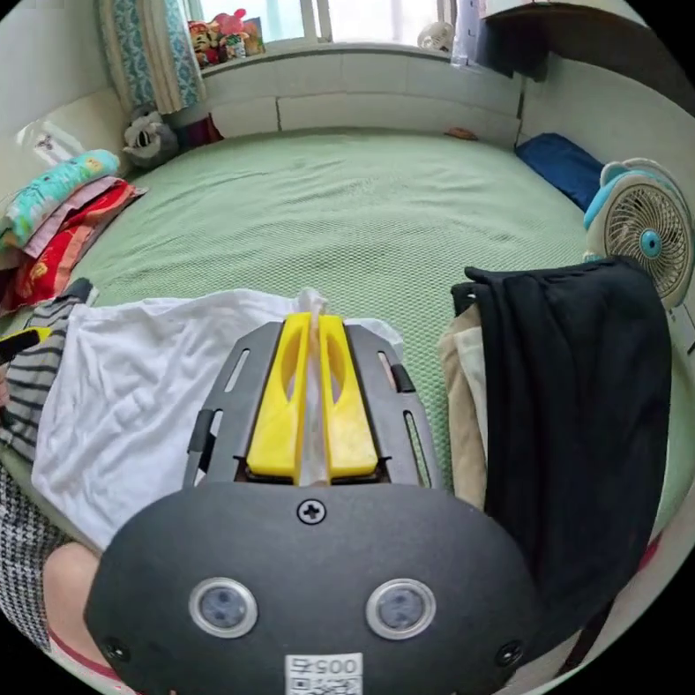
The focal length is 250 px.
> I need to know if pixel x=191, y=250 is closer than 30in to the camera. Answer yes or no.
Yes.
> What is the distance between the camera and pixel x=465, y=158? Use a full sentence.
Looking through the camera, pixel x=465, y=158 is about 25.6in away.
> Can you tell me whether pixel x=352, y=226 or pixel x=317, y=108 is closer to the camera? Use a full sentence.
Comparing pixel x=352, y=226 and pixel x=317, y=108, the smaller distance from the camera belongs to pixel x=352, y=226.
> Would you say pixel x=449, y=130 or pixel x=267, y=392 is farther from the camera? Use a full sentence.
Between pixel x=449, y=130 and pixel x=267, y=392, the more distant from the lens is pixel x=449, y=130.
